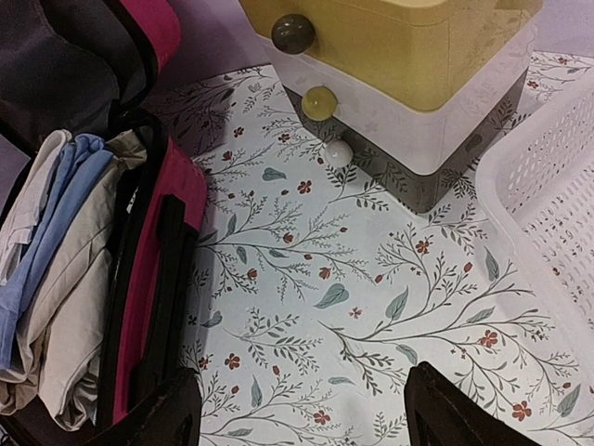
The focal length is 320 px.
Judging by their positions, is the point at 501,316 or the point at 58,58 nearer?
the point at 501,316

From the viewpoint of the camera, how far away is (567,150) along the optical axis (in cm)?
22.4

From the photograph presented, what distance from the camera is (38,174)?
266 millimetres

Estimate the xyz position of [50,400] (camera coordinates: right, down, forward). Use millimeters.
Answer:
(-232, 167, 198)

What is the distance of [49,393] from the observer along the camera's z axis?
0.658 feet

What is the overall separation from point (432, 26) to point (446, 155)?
124 mm

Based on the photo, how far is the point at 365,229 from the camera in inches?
12.08

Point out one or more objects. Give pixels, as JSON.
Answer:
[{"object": "white mesh basket", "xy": [548, 205]}]

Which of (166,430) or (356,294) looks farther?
(356,294)

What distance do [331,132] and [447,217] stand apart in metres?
0.14

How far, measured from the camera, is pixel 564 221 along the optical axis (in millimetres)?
235

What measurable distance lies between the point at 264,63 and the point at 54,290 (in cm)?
43.7

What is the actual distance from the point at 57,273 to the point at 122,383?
0.388 feet

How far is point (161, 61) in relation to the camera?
0.31 m

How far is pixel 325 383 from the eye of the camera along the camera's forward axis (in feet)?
0.85

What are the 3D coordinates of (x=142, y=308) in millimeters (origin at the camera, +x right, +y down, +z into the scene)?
(-144, 80, 260)

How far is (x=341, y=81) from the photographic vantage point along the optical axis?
21.4cm

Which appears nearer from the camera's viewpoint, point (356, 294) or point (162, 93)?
point (356, 294)
